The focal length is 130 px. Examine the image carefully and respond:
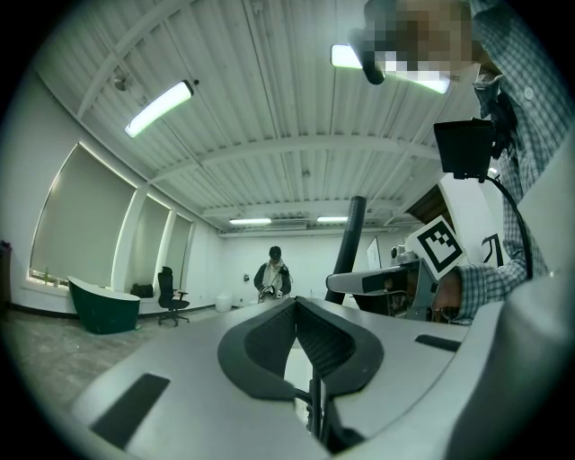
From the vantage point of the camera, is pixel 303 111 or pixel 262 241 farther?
pixel 262 241

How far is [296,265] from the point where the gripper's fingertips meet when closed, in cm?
437.7

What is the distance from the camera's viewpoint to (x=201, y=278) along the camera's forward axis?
3648mm

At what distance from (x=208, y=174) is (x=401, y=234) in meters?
6.04

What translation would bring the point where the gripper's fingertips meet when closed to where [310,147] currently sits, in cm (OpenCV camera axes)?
(25.1, -114.6, 155.9)

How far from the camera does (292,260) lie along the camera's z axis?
440.0 centimetres

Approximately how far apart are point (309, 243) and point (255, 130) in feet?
11.94

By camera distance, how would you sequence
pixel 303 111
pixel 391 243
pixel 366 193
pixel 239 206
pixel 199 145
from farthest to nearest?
1. pixel 391 243
2. pixel 239 206
3. pixel 366 193
4. pixel 199 145
5. pixel 303 111

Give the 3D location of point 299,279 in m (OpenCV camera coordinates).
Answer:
(0.269, 1.637, 4.166)

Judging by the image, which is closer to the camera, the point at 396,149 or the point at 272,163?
the point at 396,149

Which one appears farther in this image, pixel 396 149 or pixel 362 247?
pixel 362 247

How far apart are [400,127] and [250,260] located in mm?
5029

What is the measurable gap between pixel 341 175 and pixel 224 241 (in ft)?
14.96

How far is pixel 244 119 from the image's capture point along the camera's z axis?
1.43 metres

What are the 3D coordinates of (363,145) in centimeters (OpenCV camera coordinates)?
(98.4, -112.9, 156.0)

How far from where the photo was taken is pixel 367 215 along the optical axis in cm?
361.4

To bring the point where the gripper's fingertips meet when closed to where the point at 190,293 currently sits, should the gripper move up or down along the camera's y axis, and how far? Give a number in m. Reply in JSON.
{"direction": "down", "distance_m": 1.799}

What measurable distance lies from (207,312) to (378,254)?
4492 mm

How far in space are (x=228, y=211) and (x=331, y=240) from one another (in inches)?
132.36

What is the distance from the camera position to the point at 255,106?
1277mm

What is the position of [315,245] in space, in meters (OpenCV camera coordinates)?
(0.824, 0.575, 4.482)

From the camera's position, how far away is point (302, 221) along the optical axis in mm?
4160

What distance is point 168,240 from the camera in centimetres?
272.1

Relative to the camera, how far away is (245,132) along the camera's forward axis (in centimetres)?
162.2

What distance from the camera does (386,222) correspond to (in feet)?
12.25

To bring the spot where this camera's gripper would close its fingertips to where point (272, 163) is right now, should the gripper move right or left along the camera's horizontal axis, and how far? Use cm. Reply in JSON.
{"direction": "left", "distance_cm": 32.9}

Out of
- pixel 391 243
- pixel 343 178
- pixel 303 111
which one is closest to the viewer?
pixel 303 111
